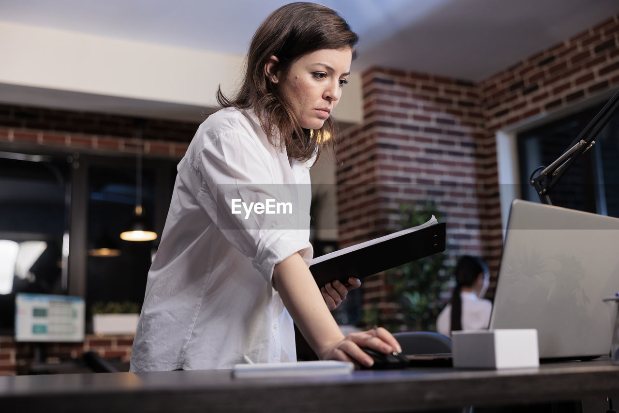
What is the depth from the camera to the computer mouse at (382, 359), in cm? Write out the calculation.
Opposite edges: (363, 351), (406, 358)
True size across the line of sight ≈ 6.1 cm
Apparent size = √((406 - 363)² + (358 - 351)²) = 44 px
Focal length ≈ 610 px
Depth = focal length × true size / apparent size = 610 × 6.1 / 44 = 84.6 cm
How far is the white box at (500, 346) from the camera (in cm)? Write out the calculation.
Opposite edges: (452, 351), (538, 347)
True size across the line of sight ≈ 11.7 cm
Apparent size = √((538 - 452)² + (351 - 347)²) = 86 px
Depth = focal length × true size / apparent size = 610 × 11.7 / 86 = 83.0 cm
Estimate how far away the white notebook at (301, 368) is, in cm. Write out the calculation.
Opposite edges: (232, 371), (353, 366)
True size across the line of sight ≈ 14.2 cm
Apparent size = √((353 - 232)² + (371 - 366)²) = 121 px
Depth = focal length × true size / apparent size = 610 × 14.2 / 121 = 71.6 cm
